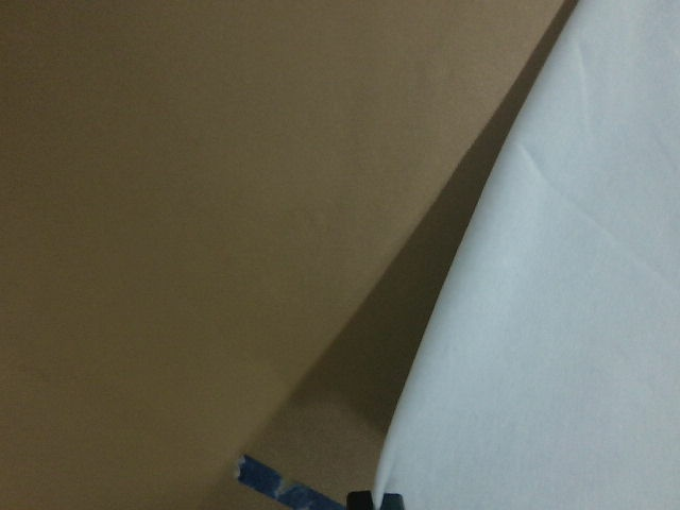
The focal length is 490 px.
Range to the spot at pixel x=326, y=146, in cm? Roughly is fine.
19 centimeters
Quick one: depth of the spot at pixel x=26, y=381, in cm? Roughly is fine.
17 centimeters
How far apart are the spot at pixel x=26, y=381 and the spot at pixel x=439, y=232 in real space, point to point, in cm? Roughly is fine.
16 centimeters
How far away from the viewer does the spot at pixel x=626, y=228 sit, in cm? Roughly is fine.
23 centimeters
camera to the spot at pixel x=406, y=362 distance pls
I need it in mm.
208 millimeters
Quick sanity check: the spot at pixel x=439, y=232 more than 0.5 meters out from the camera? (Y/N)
N
